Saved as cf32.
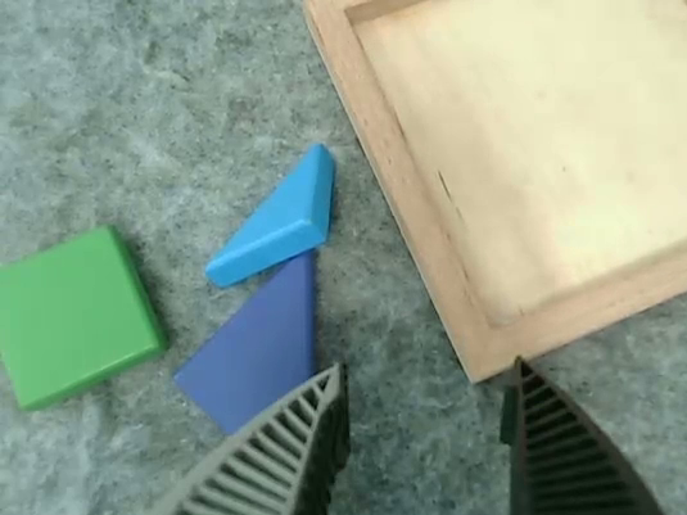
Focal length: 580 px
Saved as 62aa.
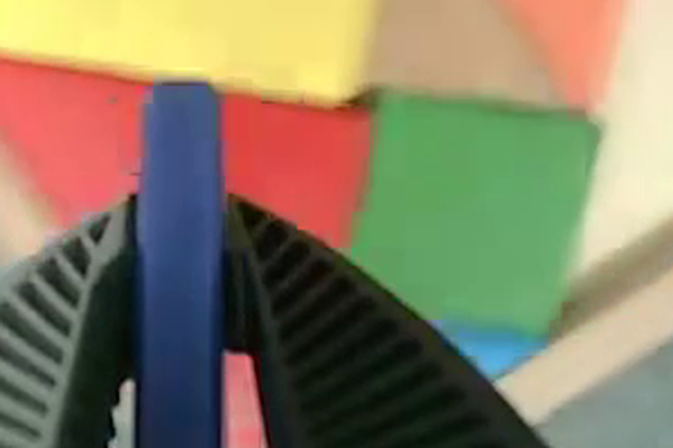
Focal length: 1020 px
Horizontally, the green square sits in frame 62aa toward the right.
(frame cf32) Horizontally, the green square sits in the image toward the left.
